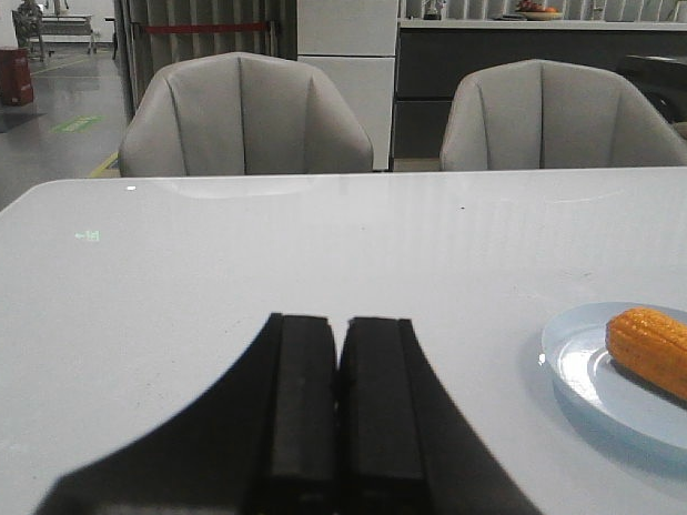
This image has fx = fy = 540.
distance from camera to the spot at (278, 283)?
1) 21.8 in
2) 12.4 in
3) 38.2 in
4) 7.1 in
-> 1
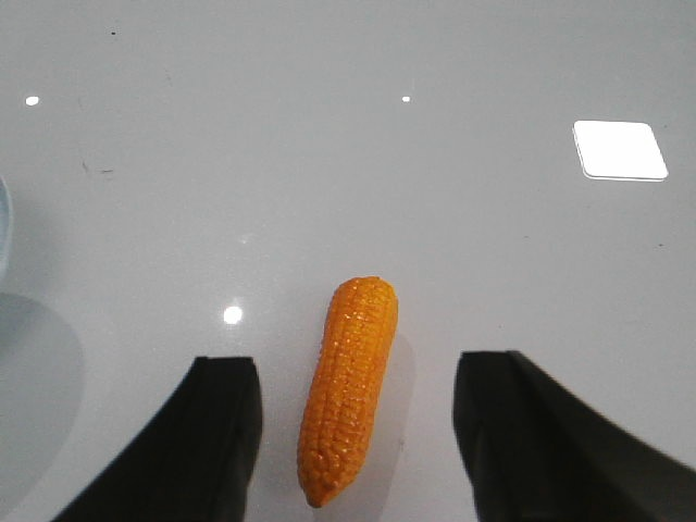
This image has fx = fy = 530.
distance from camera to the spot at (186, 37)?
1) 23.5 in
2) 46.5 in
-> 1
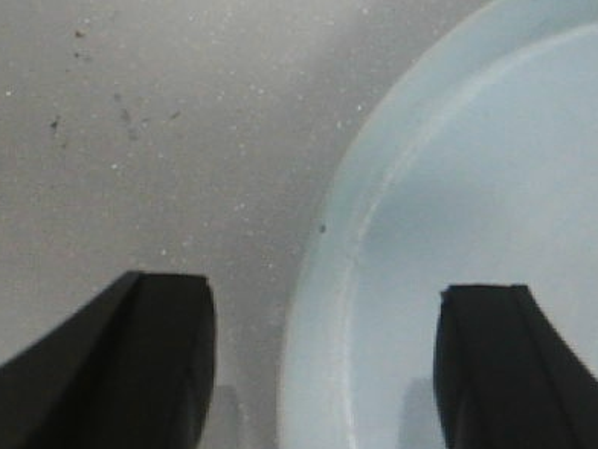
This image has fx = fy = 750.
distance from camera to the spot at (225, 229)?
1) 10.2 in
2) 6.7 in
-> 2
